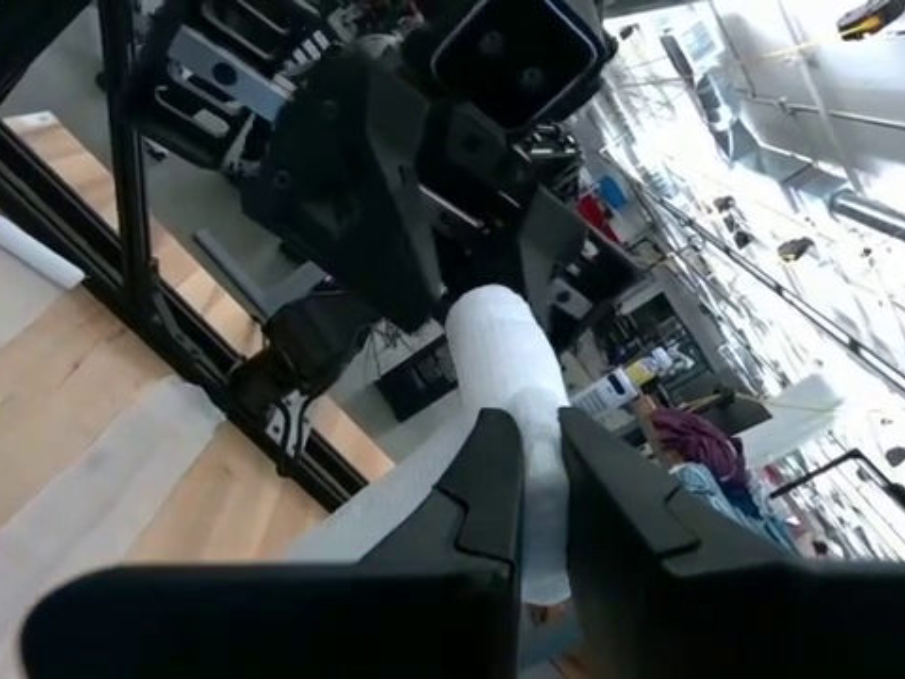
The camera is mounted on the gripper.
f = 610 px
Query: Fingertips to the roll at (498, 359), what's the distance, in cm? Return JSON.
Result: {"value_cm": 1.9}
